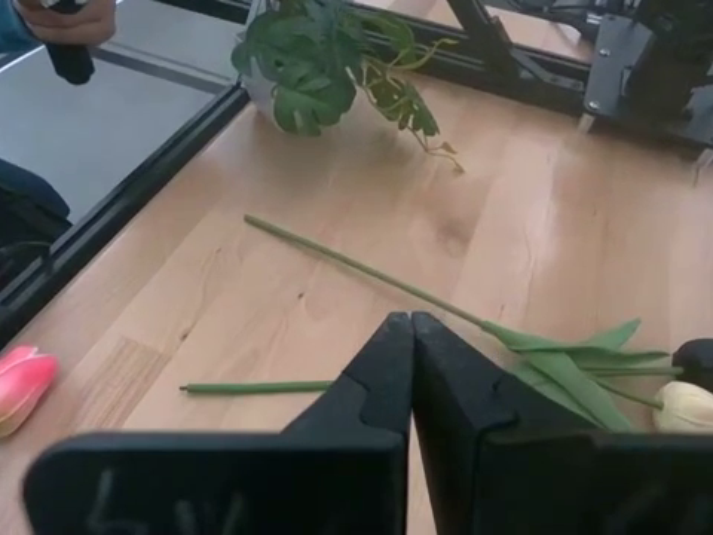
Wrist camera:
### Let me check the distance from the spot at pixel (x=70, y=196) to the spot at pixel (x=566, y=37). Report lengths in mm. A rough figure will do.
Looks like 1396 mm.

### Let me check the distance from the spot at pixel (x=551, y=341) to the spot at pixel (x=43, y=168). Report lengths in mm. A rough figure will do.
Looks like 1659 mm.

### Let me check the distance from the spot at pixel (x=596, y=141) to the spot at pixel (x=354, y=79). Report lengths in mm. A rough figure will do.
Looks like 237 mm.

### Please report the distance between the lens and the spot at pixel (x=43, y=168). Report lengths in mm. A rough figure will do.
Close to 1489 mm.

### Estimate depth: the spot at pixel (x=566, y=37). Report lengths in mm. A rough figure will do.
Maybe 554 mm.

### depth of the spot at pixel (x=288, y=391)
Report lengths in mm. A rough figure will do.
Around 275 mm.

